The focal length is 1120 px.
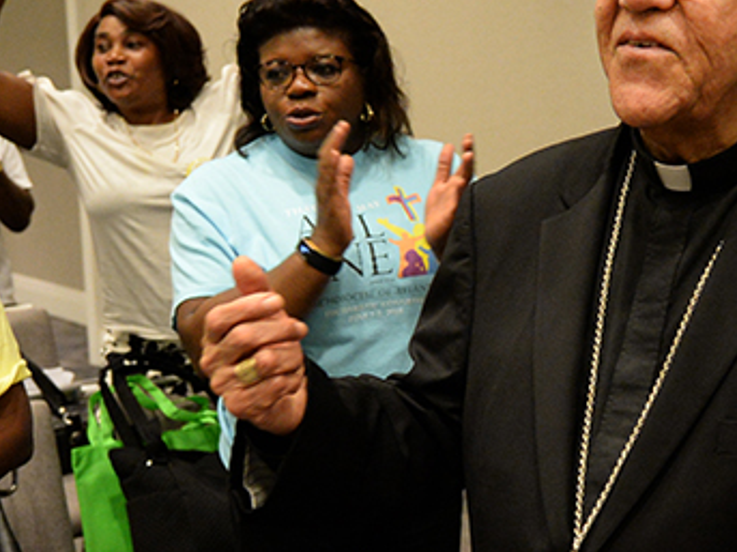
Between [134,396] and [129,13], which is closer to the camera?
[134,396]

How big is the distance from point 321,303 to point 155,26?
1.08 m

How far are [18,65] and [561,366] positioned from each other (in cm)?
569

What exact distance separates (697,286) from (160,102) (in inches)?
66.3

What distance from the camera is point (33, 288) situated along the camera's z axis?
6.65m

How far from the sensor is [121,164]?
97.2 inches

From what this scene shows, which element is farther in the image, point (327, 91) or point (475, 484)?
point (327, 91)

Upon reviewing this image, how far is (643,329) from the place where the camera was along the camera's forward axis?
117 cm

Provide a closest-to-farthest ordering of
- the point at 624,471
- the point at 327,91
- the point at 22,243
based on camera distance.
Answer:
the point at 624,471
the point at 327,91
the point at 22,243

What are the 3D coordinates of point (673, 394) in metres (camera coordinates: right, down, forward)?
(0.28, 0.11, 1.11)

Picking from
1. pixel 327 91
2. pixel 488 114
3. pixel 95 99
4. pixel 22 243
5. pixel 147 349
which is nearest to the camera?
pixel 327 91

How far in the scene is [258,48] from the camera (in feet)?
6.27

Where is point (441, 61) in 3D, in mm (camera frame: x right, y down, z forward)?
(232, -713, 3792)

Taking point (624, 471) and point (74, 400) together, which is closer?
point (624, 471)

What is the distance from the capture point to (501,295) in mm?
1246

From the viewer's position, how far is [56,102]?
8.48ft

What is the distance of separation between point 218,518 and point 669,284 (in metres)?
1.05

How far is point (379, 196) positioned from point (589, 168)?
1.99 feet

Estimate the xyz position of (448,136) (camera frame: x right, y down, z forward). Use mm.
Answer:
(256, -471, 3858)

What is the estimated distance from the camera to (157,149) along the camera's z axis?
248cm

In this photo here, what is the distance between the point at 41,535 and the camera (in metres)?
2.05

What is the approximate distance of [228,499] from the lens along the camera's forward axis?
6.41 ft

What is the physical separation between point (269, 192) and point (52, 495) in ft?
2.45
